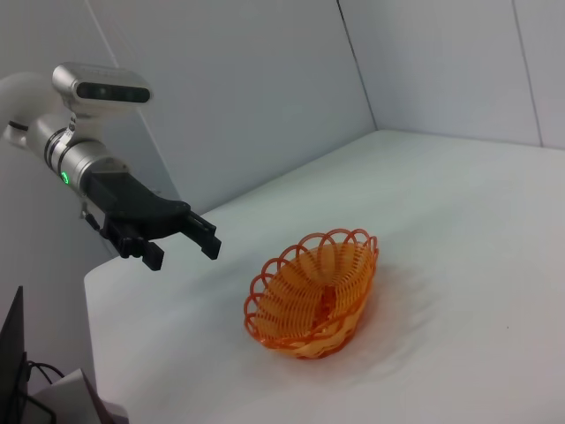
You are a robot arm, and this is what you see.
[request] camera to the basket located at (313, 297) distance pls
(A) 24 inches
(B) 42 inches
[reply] (A)
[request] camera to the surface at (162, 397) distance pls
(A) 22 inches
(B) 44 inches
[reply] (A)
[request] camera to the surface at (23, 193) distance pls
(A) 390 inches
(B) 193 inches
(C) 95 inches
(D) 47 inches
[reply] (D)
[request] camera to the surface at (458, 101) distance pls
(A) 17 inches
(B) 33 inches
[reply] (B)
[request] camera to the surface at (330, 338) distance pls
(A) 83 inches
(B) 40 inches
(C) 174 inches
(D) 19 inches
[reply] (D)
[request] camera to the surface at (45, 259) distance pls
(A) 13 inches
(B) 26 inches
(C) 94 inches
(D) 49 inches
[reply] (D)
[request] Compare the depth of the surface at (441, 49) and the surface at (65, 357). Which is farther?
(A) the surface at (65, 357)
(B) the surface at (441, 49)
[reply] (A)
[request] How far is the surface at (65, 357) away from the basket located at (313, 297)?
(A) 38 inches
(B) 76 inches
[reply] (A)
